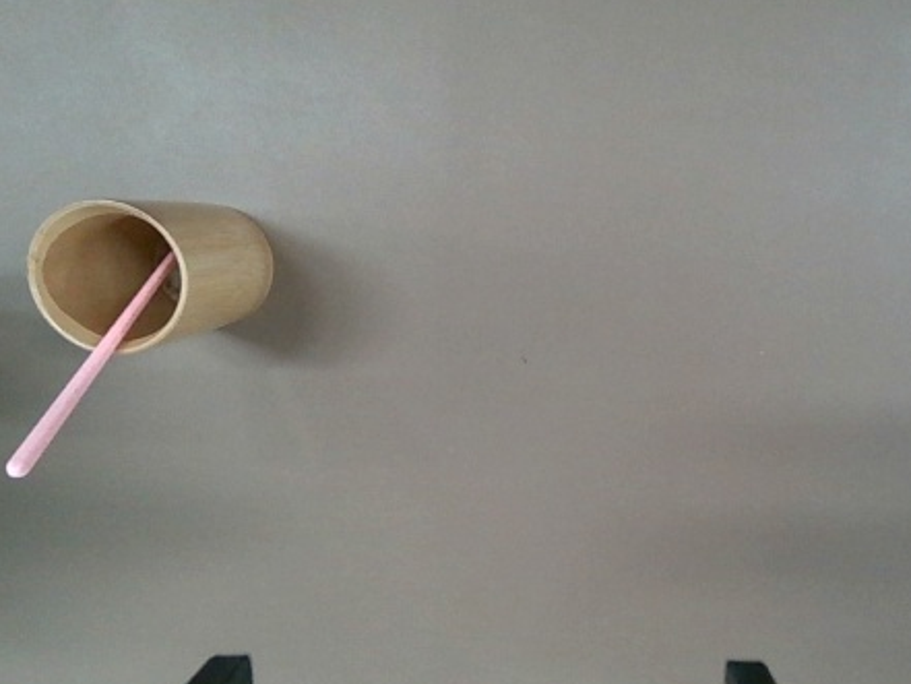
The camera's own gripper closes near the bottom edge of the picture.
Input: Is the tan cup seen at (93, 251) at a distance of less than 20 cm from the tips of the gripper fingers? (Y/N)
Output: N
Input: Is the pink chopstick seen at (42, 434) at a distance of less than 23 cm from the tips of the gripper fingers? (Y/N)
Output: N
